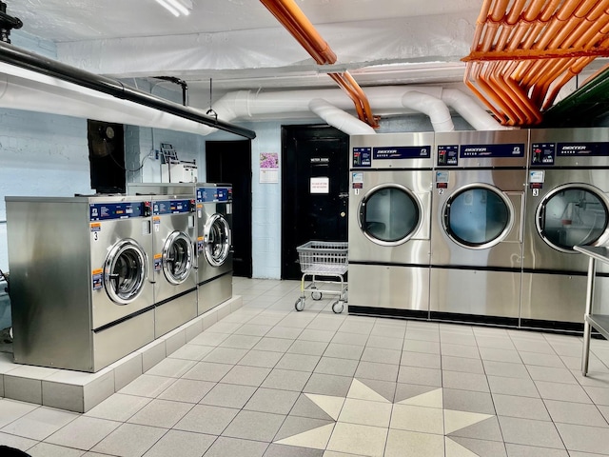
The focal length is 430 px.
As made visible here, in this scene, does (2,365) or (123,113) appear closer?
(2,365)

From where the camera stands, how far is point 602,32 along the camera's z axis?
2699 mm

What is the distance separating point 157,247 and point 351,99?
320 centimetres

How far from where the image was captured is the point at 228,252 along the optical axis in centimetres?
539

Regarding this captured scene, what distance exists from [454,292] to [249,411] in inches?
117

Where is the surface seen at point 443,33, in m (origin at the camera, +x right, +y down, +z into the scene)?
(1.13, -1.58, 3.53)

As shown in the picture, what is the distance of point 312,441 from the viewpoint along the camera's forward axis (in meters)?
2.70

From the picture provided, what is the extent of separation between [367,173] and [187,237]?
221 cm

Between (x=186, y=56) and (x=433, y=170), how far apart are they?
9.52ft

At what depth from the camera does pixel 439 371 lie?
375 cm

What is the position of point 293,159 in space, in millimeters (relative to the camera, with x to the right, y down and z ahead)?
(-184, -1158, 7297)

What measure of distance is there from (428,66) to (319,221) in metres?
3.12

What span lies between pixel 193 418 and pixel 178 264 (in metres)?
1.87

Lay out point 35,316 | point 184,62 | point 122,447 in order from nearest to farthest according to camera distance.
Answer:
1. point 122,447
2. point 35,316
3. point 184,62

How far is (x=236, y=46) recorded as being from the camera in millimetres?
3984

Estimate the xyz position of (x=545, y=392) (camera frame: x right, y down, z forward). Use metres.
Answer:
(1.88, 1.28, 3.38)

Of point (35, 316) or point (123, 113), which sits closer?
point (35, 316)

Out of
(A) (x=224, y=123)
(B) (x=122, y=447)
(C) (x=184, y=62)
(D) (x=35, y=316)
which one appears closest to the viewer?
(B) (x=122, y=447)

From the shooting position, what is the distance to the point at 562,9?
240cm

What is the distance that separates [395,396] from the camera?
329 centimetres

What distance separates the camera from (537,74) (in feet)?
12.8

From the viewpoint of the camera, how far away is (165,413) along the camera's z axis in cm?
304
